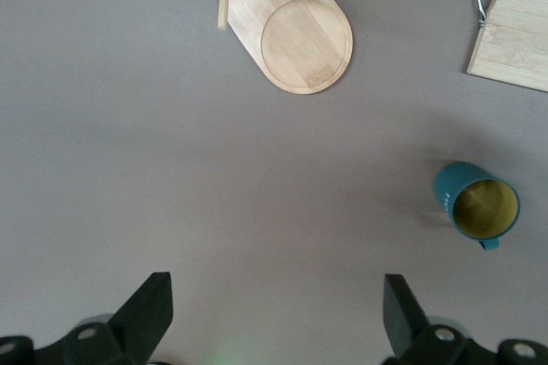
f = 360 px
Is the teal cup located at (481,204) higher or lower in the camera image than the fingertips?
higher

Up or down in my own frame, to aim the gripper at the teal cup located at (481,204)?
down

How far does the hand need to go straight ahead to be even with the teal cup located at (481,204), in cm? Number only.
34.2

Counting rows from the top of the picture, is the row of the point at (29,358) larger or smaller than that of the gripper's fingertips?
larger

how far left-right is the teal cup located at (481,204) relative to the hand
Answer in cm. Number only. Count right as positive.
+26.7

